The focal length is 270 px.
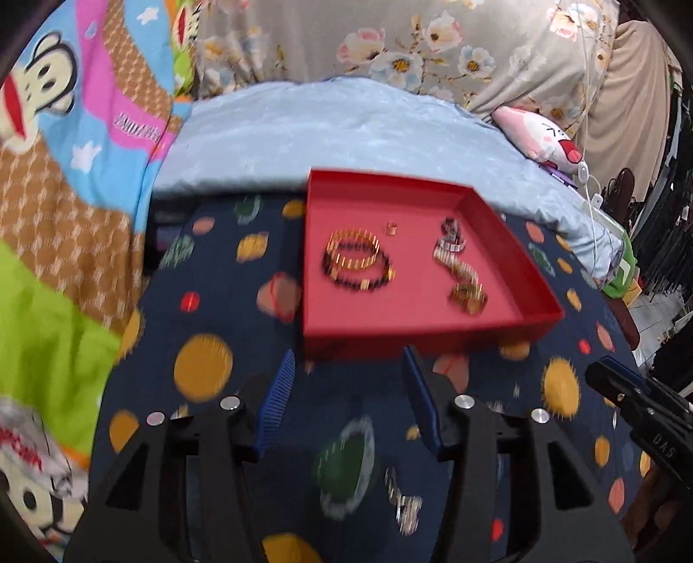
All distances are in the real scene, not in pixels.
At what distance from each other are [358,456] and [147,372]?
0.586ft

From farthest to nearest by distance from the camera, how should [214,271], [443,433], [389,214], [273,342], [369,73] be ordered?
[369,73], [389,214], [214,271], [273,342], [443,433]

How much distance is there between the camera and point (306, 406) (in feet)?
0.573

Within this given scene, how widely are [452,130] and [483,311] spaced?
0.724m

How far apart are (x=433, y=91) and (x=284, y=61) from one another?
62.7 centimetres

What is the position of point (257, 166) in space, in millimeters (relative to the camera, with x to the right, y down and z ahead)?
(-125, -162, 335)

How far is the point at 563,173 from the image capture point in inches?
29.68

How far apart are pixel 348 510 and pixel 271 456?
0.064 m

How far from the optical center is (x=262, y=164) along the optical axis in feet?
1.118

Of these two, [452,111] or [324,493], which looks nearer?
[324,493]

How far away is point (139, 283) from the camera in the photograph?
0.837 feet

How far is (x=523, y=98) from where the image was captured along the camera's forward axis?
0.761 m

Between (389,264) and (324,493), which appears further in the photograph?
(389,264)

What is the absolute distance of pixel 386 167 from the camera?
1.255 feet

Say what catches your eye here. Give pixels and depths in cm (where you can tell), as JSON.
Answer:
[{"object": "cartoon monkey quilt", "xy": [65, 152]}, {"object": "silver chain", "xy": [409, 514]}, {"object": "small ring", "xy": [392, 228]}, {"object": "red tray", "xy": [537, 321], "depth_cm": 18.8}, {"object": "light blue blanket", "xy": [347, 126], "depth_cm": 51.8}, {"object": "floral sheet", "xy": [390, 43]}]

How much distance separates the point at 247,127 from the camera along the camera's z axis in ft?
1.458

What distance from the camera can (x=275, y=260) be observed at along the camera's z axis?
269 millimetres

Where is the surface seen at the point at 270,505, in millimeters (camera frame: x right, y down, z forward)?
(-49, 144, 121)
